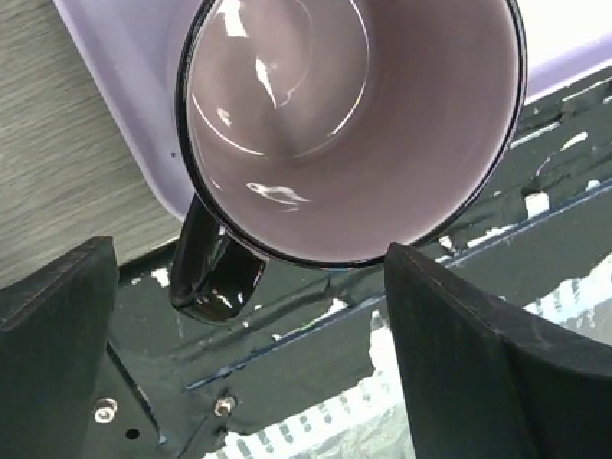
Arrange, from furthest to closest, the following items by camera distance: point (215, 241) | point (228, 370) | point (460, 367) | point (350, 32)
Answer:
point (228, 370)
point (350, 32)
point (215, 241)
point (460, 367)

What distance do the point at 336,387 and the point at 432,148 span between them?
0.15 meters

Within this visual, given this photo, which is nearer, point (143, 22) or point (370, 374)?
point (143, 22)

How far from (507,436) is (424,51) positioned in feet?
0.41

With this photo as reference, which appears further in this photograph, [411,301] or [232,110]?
[232,110]

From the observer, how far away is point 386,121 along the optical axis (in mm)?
199

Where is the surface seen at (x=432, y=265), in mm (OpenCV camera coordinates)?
(27, 8, 126)

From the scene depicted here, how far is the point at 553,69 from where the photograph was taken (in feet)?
0.80

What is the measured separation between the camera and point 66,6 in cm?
17.9

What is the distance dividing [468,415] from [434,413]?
18mm

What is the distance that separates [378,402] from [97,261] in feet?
0.66

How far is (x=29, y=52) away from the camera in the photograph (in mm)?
185

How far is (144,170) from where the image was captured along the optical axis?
0.671 feet

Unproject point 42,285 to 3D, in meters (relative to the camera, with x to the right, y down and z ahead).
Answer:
(-0.050, 0.011, 0.103)

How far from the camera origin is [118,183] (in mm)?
213

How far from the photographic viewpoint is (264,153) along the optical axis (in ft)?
0.69

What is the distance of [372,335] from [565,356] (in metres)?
0.20

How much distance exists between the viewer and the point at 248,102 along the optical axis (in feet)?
0.66

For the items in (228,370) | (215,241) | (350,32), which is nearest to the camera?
(215,241)

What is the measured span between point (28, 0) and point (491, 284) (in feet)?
0.77

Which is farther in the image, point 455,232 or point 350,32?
point 455,232

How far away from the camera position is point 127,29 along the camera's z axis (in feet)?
0.62

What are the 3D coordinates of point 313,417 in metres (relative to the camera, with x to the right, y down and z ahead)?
(0.003, 0.093, 0.286)
